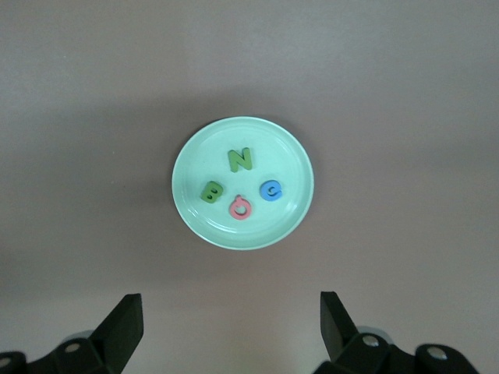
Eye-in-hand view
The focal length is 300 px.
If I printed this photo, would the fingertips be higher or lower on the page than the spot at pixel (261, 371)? higher
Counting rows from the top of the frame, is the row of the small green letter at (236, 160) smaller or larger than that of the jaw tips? smaller
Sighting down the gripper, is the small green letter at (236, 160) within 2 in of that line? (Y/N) N
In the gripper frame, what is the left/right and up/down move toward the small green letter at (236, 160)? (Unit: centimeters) left 1 cm, then up 7 cm
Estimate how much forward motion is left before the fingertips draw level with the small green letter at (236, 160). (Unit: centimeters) roughly 27 cm
